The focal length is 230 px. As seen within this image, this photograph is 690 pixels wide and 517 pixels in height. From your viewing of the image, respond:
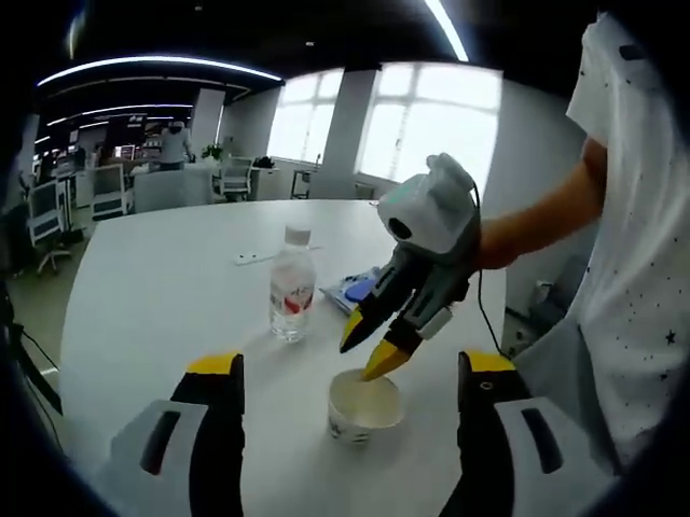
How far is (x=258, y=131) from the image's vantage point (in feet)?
14.00

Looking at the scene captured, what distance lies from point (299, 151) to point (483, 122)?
3.00 meters

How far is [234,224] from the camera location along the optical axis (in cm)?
71.8

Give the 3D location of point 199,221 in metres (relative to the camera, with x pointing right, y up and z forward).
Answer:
(-0.545, 0.125, 0.679)

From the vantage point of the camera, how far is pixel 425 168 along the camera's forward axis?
2.44m

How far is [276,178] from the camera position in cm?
333.2

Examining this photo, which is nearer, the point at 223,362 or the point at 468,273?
the point at 223,362

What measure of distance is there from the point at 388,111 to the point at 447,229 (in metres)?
3.08

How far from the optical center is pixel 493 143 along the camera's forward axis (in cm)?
187.0

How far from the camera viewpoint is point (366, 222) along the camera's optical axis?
111.6cm

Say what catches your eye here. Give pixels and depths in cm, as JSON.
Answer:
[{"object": "white table", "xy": [162, 291], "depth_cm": 31.7}, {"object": "paper cup", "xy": [364, 406], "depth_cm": 18.8}]

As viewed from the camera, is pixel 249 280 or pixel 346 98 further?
pixel 346 98

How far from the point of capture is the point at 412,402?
25.1 cm

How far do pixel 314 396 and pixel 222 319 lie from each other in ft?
0.64

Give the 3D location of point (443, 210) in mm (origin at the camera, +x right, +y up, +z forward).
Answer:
(69, 34, 157)

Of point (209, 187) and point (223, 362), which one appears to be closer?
point (223, 362)

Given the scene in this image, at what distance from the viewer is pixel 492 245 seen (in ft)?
0.60

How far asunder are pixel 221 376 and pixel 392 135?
3.04 m
